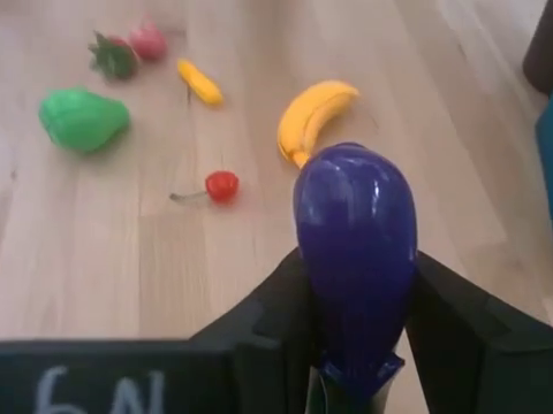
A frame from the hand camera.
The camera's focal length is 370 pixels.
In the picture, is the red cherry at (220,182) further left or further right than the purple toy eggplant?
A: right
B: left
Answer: B: left
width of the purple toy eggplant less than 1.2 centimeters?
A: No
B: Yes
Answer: A: No
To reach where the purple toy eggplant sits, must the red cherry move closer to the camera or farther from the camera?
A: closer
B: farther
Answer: A: closer
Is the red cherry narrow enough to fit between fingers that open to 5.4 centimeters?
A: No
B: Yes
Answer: B: Yes
